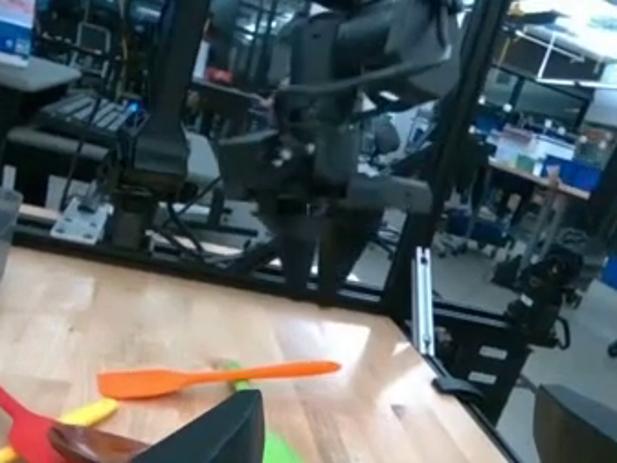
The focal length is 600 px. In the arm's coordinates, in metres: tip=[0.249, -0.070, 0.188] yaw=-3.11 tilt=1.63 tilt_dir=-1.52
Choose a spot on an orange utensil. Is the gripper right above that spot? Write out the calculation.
Orange utensil: at (138, 383)
Where the gripper would land: below the picture
Offset right in the picture: about -0.123 m
Offset up in the picture: about 0.329 m
Picture right, in the arm's axes = (cos(yaw), sin(yaw)) = (cos(-3.11), sin(-3.11)) = (-1.000, -0.032)
Picture up, in the arm's axes = (-sin(yaw), cos(yaw)) = (0.032, -1.000)
Move = offset right * picture right + offset up * picture up = -0.123 * (-1.000, -0.032) + 0.329 * (0.032, -1.000) = (0.134, -0.325) m
Goal = tip + move = (0.249, -0.070) + (0.134, -0.325) = (0.383, -0.395) m
Distance to move = sqrt(0.134^2 + (-0.325)^2) = 0.352 m
Lined up (within 0.02 m)? 0.352 >= 0.02, so no
